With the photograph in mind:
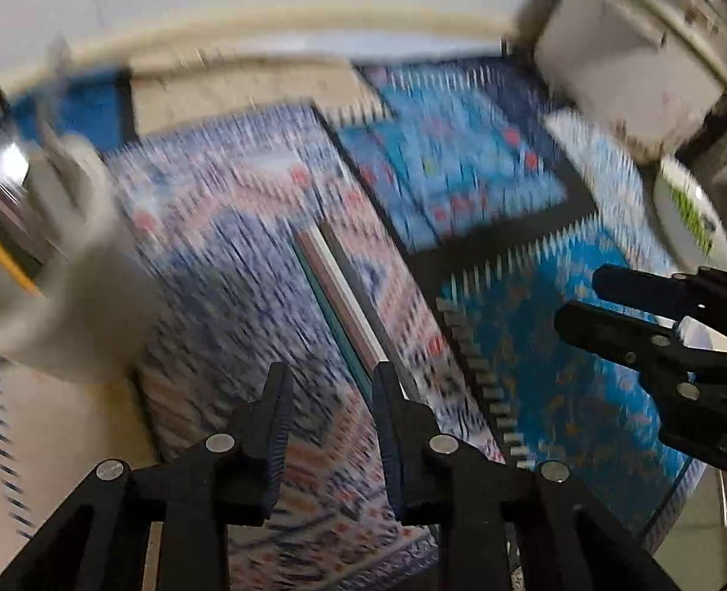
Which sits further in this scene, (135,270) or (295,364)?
(295,364)

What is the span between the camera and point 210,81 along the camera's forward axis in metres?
0.26

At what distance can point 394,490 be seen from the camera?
0.08 metres

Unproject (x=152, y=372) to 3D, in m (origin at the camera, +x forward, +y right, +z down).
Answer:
(0.167, -0.108, 0.041)

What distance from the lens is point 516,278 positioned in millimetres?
247

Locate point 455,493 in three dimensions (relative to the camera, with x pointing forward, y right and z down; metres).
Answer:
(0.065, 0.019, 0.040)

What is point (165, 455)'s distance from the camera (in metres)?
0.15

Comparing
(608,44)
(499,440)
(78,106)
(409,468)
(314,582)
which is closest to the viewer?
(409,468)

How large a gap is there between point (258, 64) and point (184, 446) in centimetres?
31.5

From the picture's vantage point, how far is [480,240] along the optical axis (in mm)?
253

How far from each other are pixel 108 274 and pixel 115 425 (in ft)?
0.29

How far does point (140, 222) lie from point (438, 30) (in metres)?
0.39

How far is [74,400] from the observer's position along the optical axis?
5.79 inches

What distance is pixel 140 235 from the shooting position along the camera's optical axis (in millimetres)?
194

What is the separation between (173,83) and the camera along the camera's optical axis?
9.92 inches

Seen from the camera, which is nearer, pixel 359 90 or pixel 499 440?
pixel 499 440

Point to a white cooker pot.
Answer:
[636, 43]

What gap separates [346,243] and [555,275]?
165mm

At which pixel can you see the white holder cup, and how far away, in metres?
[93, 299], 0.106 metres
